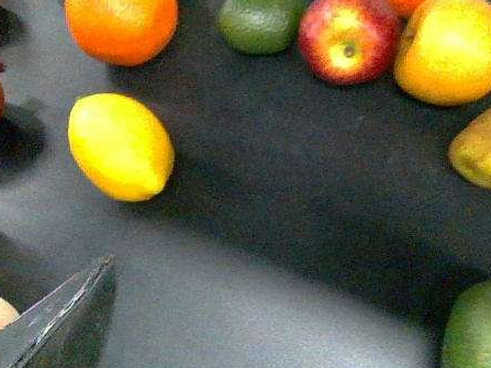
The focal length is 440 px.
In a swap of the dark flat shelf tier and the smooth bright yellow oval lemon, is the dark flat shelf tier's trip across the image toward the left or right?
left
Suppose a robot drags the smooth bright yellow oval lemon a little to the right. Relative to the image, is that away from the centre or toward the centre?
toward the centre
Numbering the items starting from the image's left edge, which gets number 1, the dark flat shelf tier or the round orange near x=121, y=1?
the round orange
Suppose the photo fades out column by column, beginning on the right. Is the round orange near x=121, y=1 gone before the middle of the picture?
no
